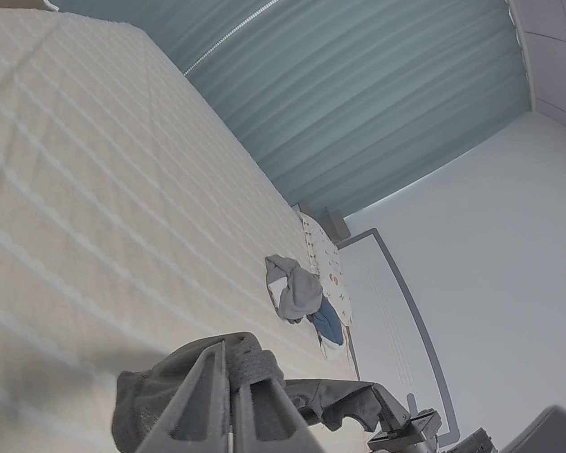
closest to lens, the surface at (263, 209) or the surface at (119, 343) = The surface at (119, 343).
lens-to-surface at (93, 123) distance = 349mm.
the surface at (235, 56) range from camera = 1239mm.
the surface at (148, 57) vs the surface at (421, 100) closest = The surface at (148, 57).
